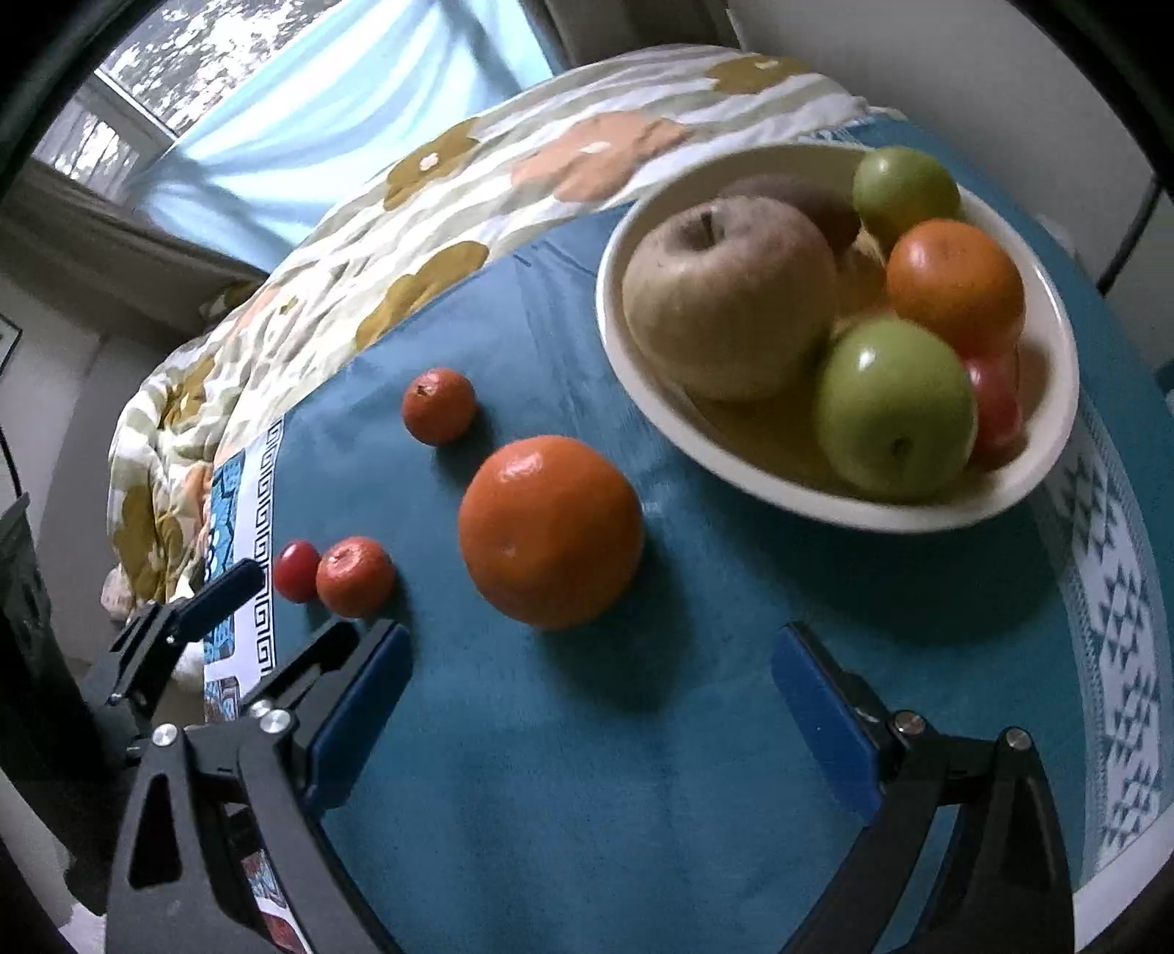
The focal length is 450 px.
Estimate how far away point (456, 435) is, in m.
0.200
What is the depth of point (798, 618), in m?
0.132
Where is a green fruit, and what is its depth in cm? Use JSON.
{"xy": [894, 398], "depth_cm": 9.1}
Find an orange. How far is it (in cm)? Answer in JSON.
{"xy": [548, 521], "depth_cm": 12.4}
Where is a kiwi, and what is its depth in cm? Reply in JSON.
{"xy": [829, 210], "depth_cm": 13.5}
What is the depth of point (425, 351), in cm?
24.3
